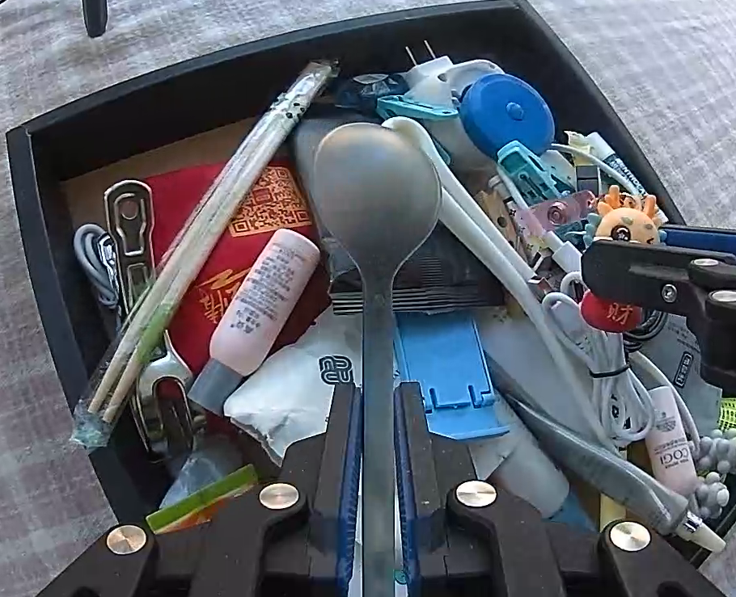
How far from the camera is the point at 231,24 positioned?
282 mm

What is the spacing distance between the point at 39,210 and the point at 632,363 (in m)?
0.26

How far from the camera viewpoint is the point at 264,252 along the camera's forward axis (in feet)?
0.56

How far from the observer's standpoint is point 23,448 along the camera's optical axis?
0.604 ft

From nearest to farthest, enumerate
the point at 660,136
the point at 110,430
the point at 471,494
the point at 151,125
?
1. the point at 471,494
2. the point at 110,430
3. the point at 151,125
4. the point at 660,136

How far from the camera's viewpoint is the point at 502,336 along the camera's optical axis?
0.642 ft

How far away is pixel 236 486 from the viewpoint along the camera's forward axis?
0.545 ft

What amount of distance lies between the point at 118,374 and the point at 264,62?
0.520 ft

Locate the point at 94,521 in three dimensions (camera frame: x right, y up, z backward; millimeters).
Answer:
(-122, -102, -183)

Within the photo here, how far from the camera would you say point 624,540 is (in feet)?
0.22

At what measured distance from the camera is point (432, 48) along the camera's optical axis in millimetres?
260

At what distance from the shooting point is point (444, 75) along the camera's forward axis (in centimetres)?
22.1

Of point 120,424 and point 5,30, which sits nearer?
point 120,424

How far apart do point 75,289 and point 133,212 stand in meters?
0.05

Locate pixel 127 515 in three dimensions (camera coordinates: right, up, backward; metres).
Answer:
(-0.083, -0.076, -0.147)

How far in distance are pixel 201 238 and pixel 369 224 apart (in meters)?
0.07

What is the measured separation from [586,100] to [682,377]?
0.545 ft

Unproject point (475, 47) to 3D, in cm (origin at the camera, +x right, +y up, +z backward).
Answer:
(6.6, 15.4, -27.4)

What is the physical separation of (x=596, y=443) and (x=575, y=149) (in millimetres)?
145

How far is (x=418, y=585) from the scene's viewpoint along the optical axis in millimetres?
70

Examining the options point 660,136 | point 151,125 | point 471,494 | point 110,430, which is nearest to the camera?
point 471,494

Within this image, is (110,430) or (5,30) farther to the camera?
(5,30)

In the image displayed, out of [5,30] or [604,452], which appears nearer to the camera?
[604,452]
